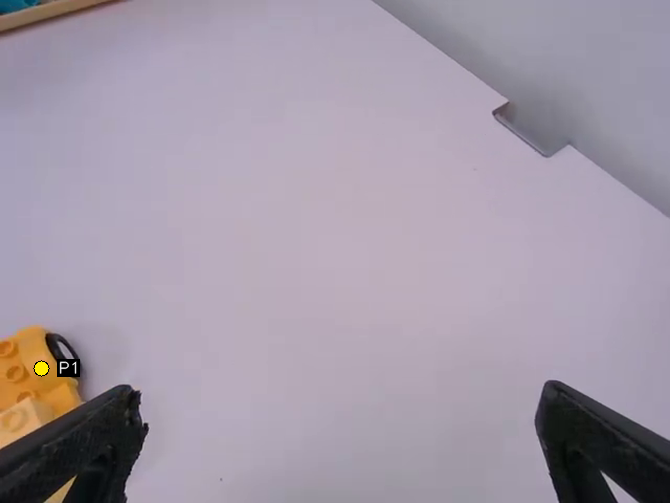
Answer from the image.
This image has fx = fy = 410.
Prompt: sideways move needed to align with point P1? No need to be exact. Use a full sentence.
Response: The lateral move that lines the hand up with point P1 is 15 cm left.

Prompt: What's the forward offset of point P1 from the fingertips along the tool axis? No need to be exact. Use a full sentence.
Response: Depth-wise, along the approach, point P1 lies in front of the fingers by 9 cm.

